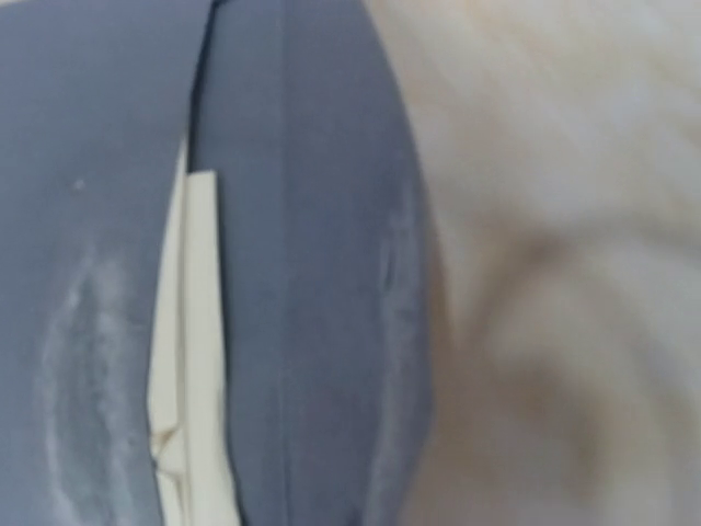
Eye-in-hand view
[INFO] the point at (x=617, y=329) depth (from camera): 10.5 cm
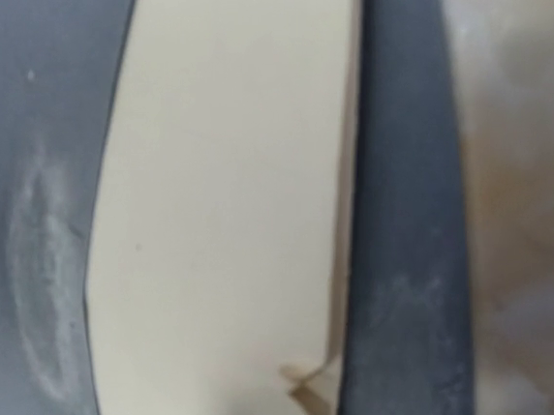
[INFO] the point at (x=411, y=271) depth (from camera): 8.0 cm
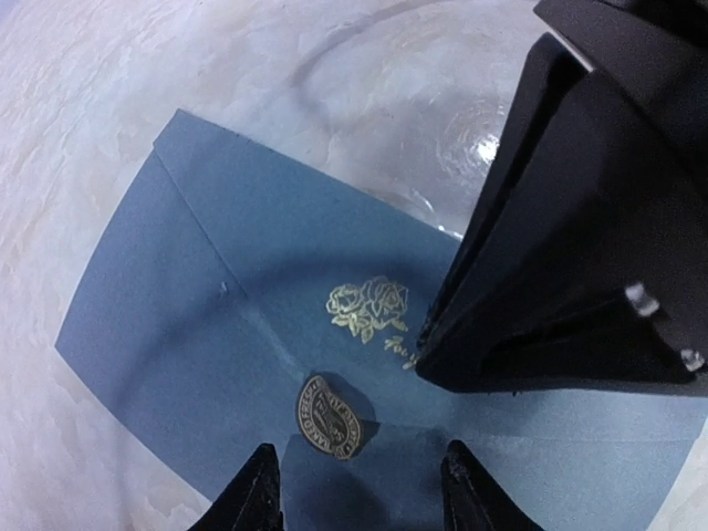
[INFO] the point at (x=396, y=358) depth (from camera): 10.6 cm
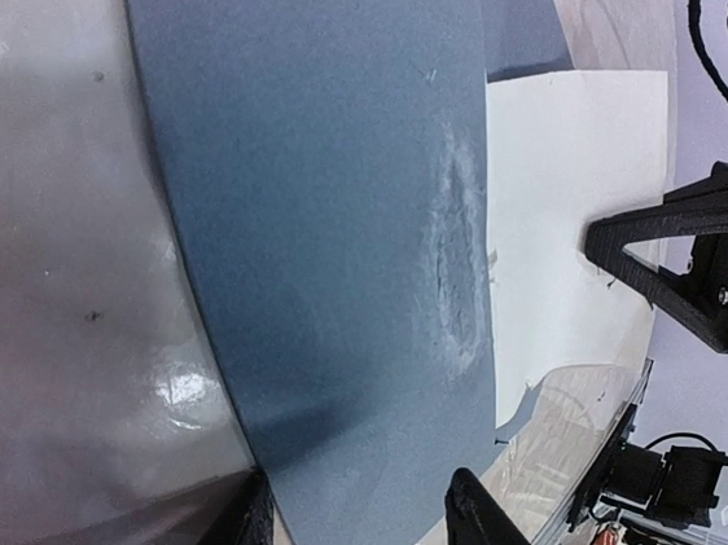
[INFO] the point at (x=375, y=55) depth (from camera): 9.1 cm
